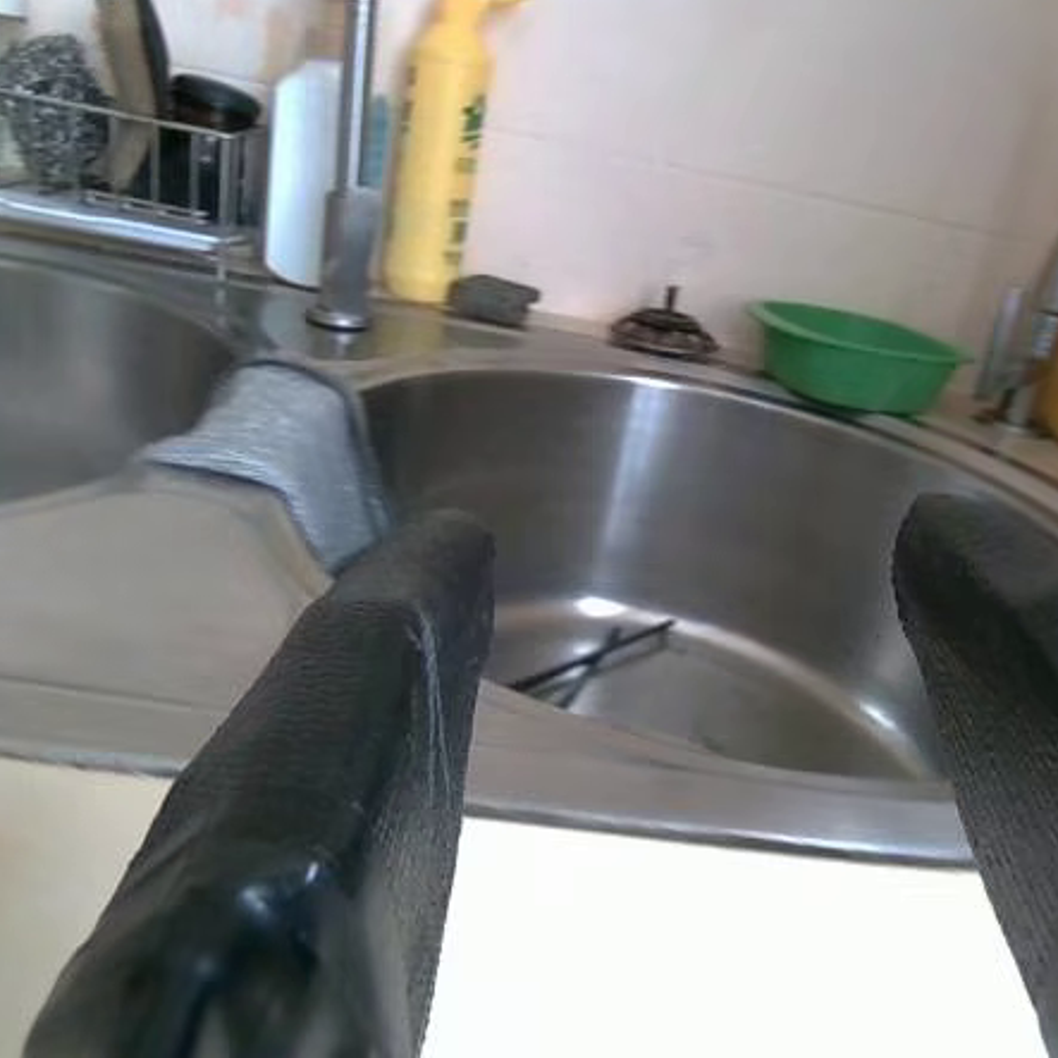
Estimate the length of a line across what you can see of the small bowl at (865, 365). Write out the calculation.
Real size ≈ 11.6 cm
Endpoints: (765, 340), (943, 385)
Size in pixels = √((943 − 765)² + (385 − 340)²) = 184 px
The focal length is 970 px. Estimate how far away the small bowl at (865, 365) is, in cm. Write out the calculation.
Distance from the camera = focal length × real size ÷ size in pixels = 970 × 11.6 ÷ 184 = 61.2 cm
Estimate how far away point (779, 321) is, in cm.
59.5
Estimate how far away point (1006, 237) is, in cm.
67.9
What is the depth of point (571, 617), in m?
0.62
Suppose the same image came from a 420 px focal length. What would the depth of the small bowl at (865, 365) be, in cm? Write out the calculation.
Distance from the camera = focal length × real size ÷ size in pixels = 420 × 11.6 ÷ 184 = 26.5 cm
